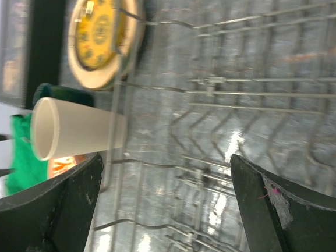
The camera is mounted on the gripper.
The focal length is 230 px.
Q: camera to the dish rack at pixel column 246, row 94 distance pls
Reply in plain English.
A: From the lens, the dish rack at pixel column 246, row 94 is about 256 millimeters away.
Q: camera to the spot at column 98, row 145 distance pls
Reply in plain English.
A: From the lens, the spot at column 98, row 145 is about 342 millimeters away.
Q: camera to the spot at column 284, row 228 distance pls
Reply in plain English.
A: From the lens, the spot at column 284, row 228 is about 82 millimeters away.
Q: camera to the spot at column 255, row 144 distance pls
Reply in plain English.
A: From the lens, the spot at column 255, row 144 is about 250 millimeters away.
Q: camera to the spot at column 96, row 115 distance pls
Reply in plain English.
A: From the lens, the spot at column 96, row 115 is about 343 millimeters away.
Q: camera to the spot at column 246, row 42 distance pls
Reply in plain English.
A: From the lens, the spot at column 246, row 42 is about 261 millimeters away.
